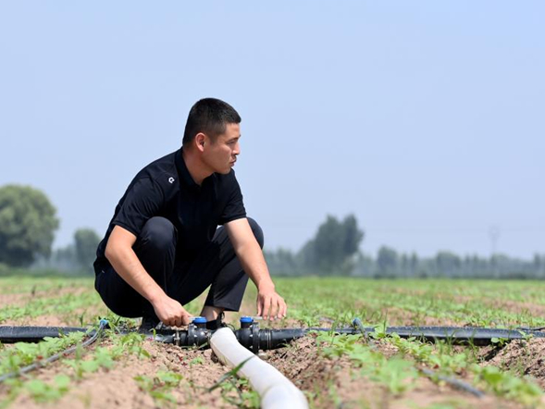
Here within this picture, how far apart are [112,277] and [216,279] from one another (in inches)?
31.4

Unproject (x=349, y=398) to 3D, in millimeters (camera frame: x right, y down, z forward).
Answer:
(290, 733, 3026)

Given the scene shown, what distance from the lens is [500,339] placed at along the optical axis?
16.4 feet

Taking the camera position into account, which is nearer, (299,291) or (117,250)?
(117,250)

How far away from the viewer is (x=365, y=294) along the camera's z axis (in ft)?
49.7

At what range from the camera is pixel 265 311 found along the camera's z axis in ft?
15.8

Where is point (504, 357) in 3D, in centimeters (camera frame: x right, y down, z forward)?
(141, 93, 489)

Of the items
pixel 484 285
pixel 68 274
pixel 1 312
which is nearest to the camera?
pixel 1 312

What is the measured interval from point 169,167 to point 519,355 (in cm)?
244

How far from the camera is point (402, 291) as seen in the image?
58.6ft

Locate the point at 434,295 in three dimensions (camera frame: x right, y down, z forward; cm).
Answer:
(295, 166, 1460)

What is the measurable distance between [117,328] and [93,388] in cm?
193

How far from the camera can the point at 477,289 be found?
1923 cm

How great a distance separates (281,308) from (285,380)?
1.44 m

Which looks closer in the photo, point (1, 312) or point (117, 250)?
point (117, 250)

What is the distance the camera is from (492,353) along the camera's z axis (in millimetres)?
5097

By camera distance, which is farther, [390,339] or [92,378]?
[390,339]

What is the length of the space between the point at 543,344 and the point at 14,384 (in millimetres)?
3189

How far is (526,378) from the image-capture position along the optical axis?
13.5ft

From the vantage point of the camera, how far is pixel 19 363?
3394mm

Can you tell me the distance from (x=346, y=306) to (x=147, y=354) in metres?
5.23

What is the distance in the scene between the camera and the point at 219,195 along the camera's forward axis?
5269mm

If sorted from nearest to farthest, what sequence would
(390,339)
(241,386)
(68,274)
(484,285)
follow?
(241,386) < (390,339) < (484,285) < (68,274)
